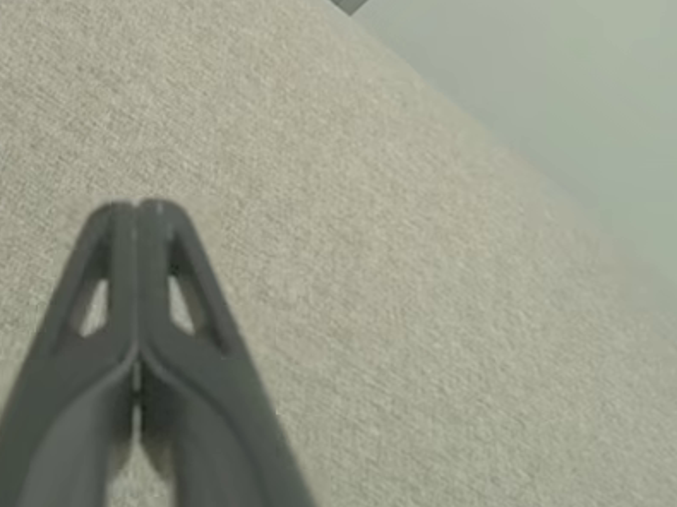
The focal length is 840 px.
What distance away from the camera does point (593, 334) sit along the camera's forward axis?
1.283ft

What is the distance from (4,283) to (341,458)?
0.097 m

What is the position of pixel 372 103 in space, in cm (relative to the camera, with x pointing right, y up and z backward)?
(1.4, 6.2, -36.4)

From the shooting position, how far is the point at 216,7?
1.018 ft

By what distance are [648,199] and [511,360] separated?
0.653 m

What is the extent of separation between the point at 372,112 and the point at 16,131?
189 millimetres

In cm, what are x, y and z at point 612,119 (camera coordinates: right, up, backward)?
(24.4, 12.5, -85.7)

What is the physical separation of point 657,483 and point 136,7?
0.255 meters

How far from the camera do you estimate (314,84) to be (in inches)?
13.06

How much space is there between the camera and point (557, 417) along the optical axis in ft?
1.053

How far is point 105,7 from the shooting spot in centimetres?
25.2

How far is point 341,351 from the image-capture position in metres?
0.247

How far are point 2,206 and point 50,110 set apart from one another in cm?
3.8

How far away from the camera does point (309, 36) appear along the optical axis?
1.190 feet

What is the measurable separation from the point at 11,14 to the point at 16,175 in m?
0.057

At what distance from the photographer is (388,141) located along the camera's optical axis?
13.81 inches

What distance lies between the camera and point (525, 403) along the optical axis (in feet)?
1.014

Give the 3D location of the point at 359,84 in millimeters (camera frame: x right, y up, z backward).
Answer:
(9, 70, -365)
